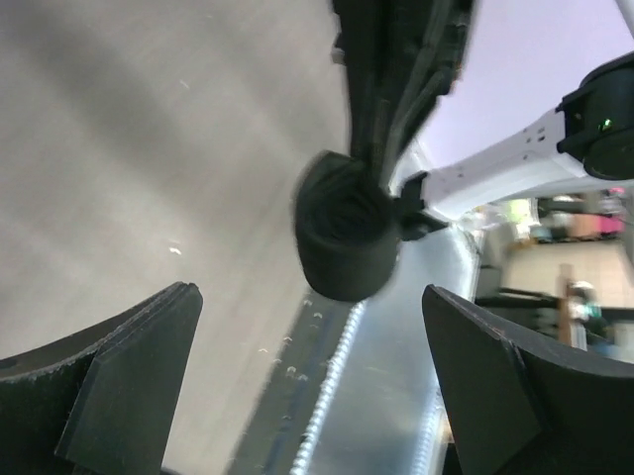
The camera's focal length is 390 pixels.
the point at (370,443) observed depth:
634 millimetres.
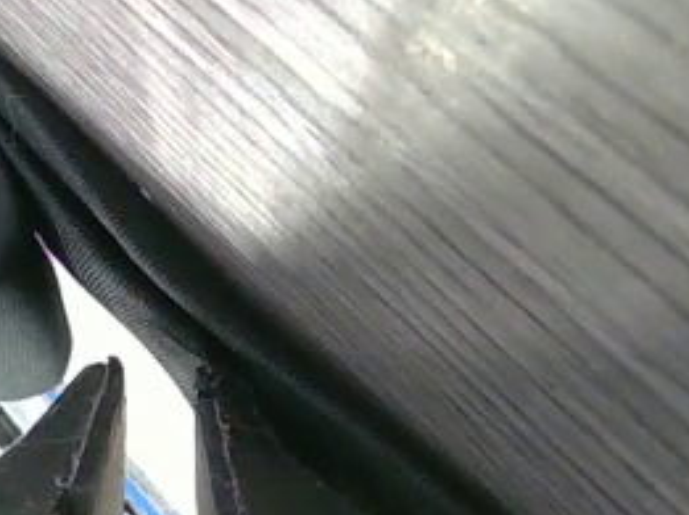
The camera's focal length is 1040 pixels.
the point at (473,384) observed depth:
89 millimetres.
